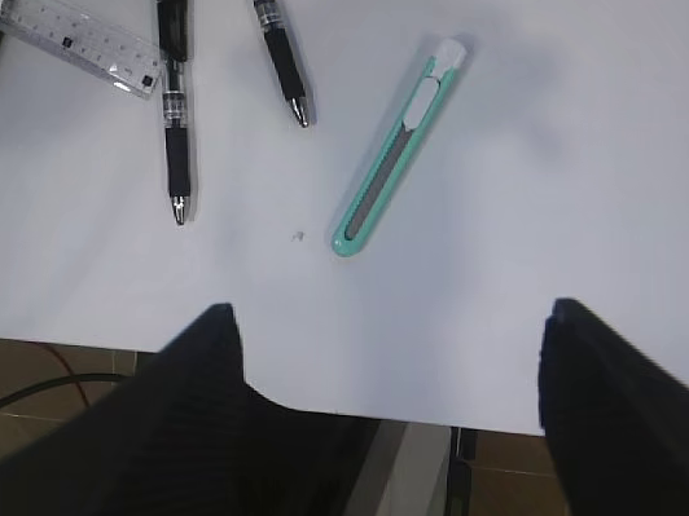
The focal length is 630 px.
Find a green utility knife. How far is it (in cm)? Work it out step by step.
Location: (404, 140)
Edge pixels: (339, 255), (457, 42)
Apparent size = √((457 - 339)² + (255 - 42)²) = 244 px
Real size ≈ 12.8 cm
Distance from the camera = focal length · real size / apparent size = 630 · 12.8 / 244 = 33.0 cm
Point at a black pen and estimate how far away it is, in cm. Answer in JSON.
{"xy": [271, 26], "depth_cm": 34.0}
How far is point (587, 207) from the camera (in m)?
0.328
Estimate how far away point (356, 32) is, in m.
0.343
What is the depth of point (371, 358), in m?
0.348
